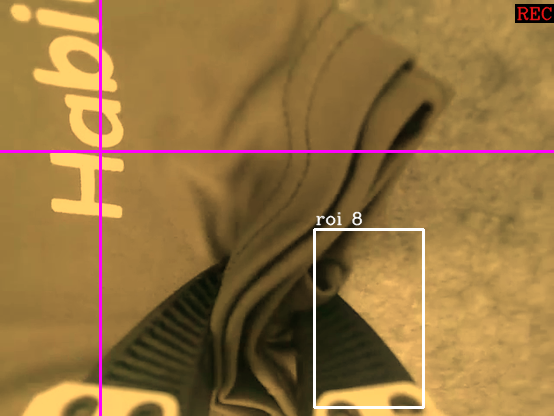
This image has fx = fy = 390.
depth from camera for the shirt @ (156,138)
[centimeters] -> 10.7
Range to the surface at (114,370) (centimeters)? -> 8.2
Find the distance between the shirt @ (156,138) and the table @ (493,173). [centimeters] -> 9.5
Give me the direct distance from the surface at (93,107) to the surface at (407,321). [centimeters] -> 11.7
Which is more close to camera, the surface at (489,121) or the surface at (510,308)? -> surface at (489,121)
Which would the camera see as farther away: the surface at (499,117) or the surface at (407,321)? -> surface at (407,321)
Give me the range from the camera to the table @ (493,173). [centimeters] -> 11.1
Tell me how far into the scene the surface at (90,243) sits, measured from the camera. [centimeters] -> 11.9
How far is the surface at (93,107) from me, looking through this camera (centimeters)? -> 10.3
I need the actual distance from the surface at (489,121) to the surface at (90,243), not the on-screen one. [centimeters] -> 12.0
